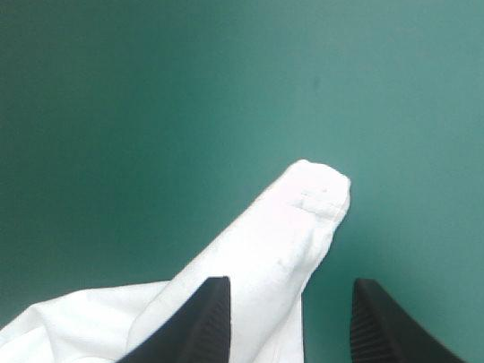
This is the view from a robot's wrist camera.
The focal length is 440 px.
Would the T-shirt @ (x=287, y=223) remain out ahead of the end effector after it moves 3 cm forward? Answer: Yep.
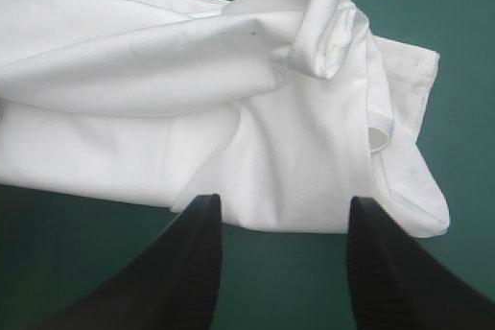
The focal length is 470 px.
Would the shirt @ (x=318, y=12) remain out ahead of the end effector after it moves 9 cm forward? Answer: Yep.
